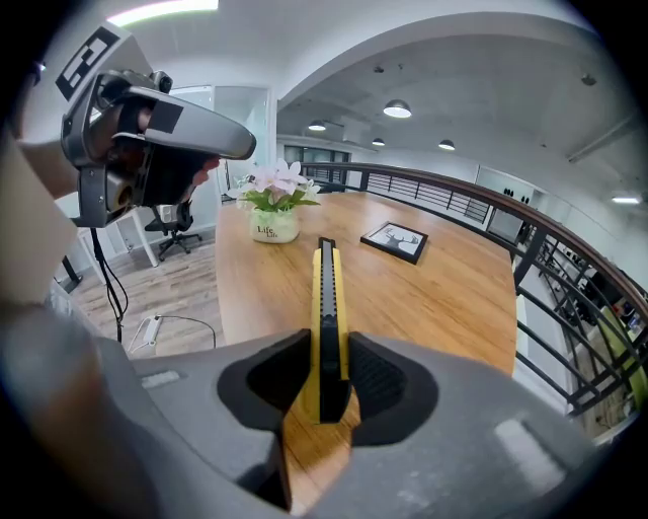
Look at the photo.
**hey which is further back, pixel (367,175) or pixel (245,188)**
pixel (367,175)

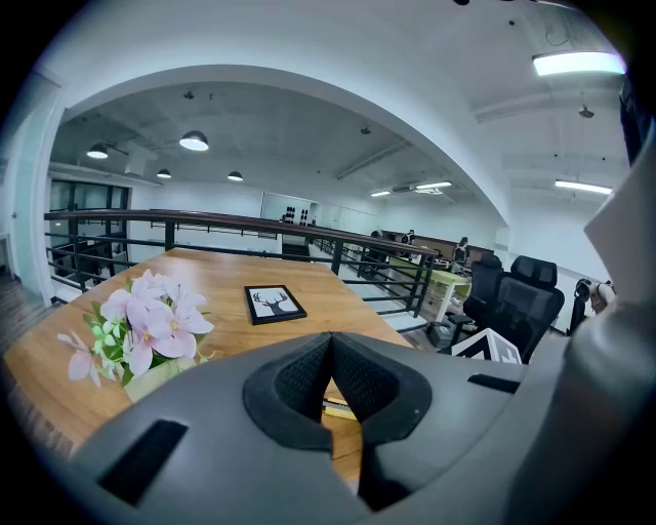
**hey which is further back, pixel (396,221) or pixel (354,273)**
pixel (396,221)

